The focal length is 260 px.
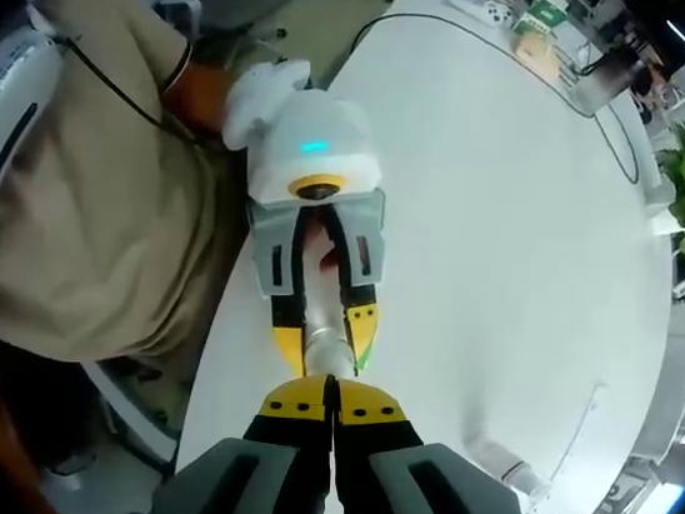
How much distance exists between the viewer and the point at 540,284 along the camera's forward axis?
26.3 cm

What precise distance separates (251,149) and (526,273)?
31.0 cm

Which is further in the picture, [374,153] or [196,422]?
[196,422]

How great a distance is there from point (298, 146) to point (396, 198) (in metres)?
0.161

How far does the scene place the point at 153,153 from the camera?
0.200 metres

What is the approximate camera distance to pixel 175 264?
0.221 meters

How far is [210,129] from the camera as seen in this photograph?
0.909ft

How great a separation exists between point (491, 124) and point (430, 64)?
12.3cm

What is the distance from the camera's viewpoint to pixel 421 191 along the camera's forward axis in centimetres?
25.9

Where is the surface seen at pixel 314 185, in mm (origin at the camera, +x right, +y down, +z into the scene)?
(-14, -34, 124)

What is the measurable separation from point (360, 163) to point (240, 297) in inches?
6.50

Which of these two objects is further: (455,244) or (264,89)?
(455,244)

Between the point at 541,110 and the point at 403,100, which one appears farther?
the point at 541,110

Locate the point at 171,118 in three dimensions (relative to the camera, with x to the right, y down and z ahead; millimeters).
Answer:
(-220, -178, 256)

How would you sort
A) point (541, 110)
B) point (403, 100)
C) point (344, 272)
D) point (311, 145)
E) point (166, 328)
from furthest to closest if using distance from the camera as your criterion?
point (541, 110) > point (403, 100) > point (166, 328) > point (344, 272) > point (311, 145)

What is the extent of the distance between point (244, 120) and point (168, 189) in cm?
15.9

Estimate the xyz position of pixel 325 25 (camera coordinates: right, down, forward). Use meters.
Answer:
(-0.102, -1.432, 1.181)

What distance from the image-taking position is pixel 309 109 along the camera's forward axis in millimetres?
113

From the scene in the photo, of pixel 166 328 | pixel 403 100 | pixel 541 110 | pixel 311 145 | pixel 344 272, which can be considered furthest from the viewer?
pixel 541 110

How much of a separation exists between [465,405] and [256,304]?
240 millimetres

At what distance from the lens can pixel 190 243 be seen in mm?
235

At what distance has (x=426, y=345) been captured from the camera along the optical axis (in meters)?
0.238

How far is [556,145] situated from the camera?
30.7 cm
